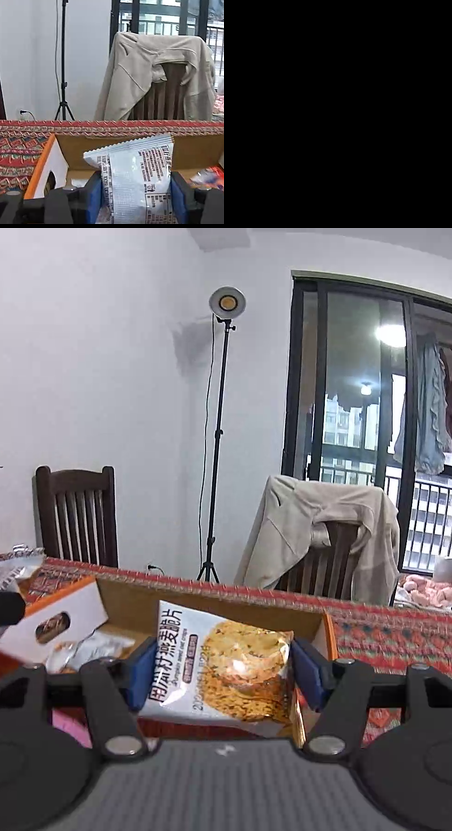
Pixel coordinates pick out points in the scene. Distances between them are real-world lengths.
The distance of pixel [32, 97] from pixel [27, 110] is about 0.14 metres.
Along the camera's viewing axis, the silver packet at [136, 188] is 0.13 metres out.
The distance between the lens and pixel [62, 17] is 1.61 metres.
